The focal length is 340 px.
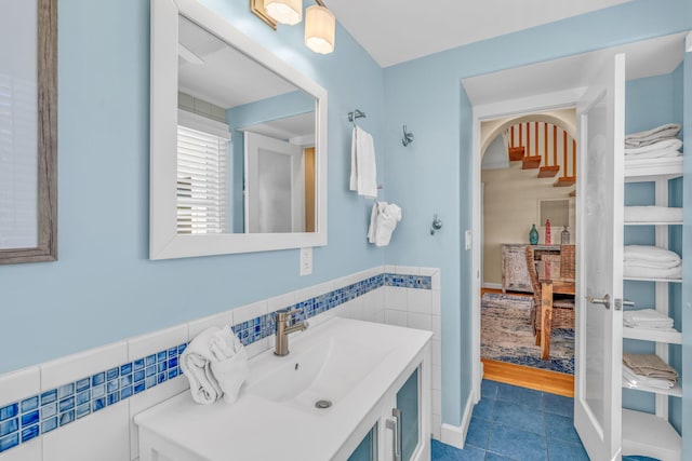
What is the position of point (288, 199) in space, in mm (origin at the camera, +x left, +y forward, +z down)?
(245, 1419, -133)

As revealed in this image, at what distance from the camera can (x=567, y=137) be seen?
5180mm

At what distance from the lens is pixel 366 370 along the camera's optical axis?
132 centimetres

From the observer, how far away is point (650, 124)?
1.90 meters

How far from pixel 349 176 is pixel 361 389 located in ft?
3.70

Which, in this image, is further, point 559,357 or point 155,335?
point 559,357

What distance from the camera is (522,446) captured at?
1.95 meters

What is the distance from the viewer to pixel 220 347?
0.93 metres

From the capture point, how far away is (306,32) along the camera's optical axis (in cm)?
130

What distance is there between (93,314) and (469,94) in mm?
2305

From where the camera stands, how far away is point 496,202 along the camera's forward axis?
6.48 m

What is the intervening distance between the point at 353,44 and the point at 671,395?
251 cm

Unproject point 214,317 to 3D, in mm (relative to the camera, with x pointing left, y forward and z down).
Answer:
(417, 1064, 278)

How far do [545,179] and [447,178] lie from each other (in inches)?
200

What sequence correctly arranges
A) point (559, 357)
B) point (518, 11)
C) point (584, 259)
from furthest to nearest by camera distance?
point (559, 357) > point (584, 259) > point (518, 11)

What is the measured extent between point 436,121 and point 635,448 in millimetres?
2063

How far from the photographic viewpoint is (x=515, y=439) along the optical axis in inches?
79.2

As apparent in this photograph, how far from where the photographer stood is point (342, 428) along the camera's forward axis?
824 millimetres

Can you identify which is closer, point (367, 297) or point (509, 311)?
point (367, 297)

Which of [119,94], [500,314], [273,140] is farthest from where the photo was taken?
[500,314]

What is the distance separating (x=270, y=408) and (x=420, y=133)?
5.75 feet

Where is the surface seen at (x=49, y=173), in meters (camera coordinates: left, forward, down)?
(0.62, 0.70, -0.12)

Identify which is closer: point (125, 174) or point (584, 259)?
point (125, 174)
